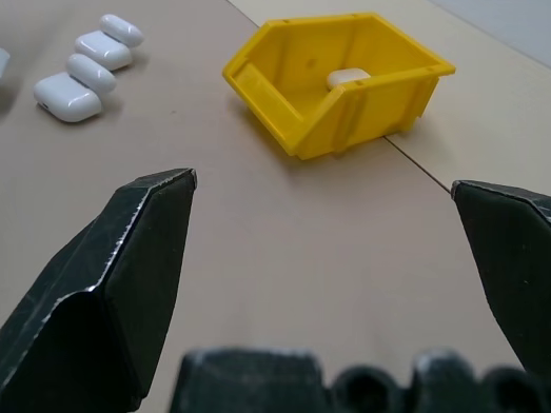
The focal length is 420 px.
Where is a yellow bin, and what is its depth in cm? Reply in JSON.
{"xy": [278, 73], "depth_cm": 38.7}
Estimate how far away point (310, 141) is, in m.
0.310
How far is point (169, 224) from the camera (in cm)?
8.0
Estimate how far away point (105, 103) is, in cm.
33.8
